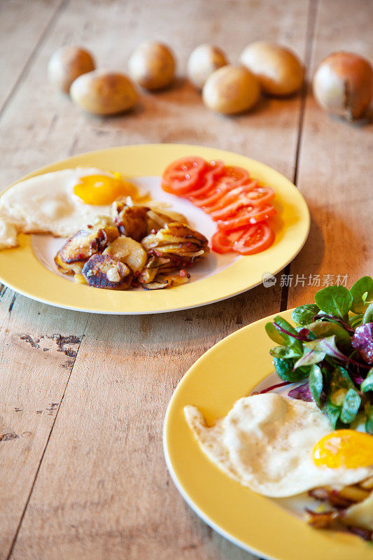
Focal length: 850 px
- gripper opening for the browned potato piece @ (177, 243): 37 millimeters
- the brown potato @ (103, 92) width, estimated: 50 millimeters
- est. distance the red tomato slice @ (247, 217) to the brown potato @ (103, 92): 304 millimeters
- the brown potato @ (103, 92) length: 77 millimeters
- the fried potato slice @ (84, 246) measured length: 59 millimeters
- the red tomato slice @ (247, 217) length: 53 millimeters
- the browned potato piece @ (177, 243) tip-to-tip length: 55 millimeters
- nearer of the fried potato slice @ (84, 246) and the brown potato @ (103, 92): the fried potato slice
